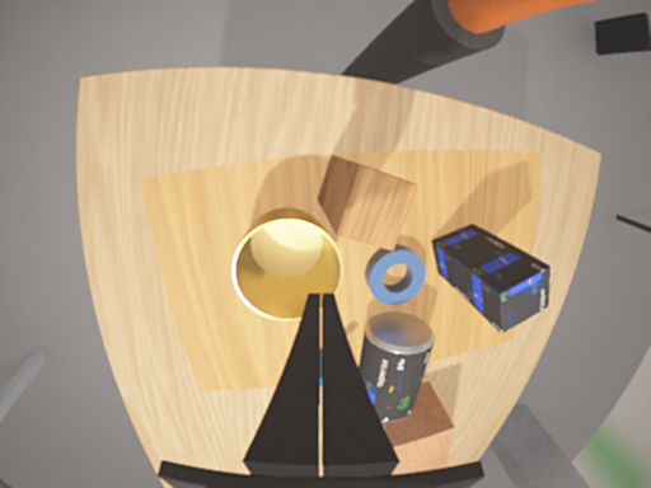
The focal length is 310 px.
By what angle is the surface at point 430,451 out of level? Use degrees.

approximately 0°

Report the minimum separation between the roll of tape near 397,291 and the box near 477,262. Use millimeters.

approximately 19 millimeters

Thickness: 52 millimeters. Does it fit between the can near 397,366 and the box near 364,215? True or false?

true

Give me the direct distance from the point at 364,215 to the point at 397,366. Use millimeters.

approximately 171 millimeters

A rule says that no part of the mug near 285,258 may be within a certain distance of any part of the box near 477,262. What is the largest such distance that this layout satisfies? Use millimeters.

approximately 108 millimeters

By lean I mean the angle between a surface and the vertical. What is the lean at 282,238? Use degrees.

approximately 90°

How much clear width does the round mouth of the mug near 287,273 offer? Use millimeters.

approximately 81 millimeters

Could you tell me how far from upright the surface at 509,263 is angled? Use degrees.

approximately 0°

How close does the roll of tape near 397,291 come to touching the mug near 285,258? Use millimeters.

approximately 45 millimeters

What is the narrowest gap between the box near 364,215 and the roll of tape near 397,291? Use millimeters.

approximately 49 millimeters

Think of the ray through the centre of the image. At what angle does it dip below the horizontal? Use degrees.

approximately 70°

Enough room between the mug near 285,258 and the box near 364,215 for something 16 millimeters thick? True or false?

false

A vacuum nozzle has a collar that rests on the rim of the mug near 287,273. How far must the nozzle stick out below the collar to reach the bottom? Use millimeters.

approximately 68 millimeters

